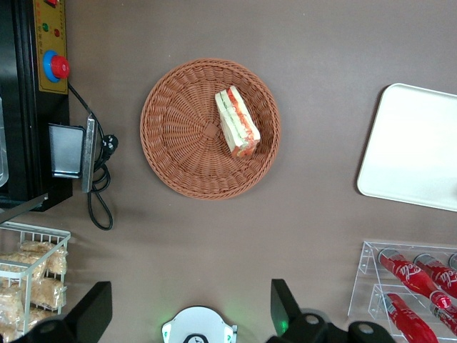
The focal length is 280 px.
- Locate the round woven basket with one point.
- (185, 135)
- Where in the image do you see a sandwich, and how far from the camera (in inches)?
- (237, 122), 21.0 inches
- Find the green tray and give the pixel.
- I don't see any green tray in this image.
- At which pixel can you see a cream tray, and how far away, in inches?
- (414, 142), 25.6 inches
